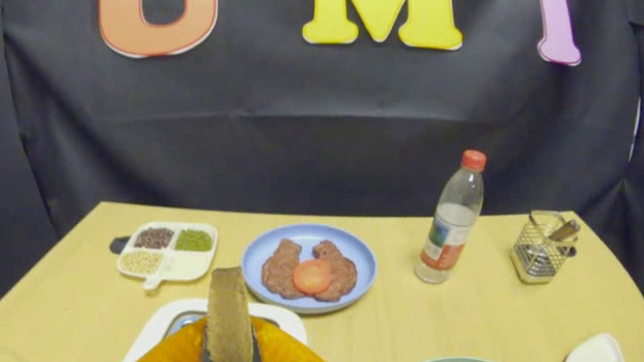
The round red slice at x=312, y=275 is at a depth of 0.474 meters.
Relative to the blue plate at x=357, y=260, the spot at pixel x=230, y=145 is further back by 0.196 meters.
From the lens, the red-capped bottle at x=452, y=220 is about 0.451 meters away.
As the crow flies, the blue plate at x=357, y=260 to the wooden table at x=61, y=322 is 0.463 meters.
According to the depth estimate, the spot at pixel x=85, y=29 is 0.540 meters from the camera.
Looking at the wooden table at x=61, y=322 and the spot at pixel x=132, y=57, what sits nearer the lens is the wooden table at x=61, y=322.
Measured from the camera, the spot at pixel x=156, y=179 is 0.727 meters away.
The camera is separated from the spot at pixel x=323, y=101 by 0.711 meters.
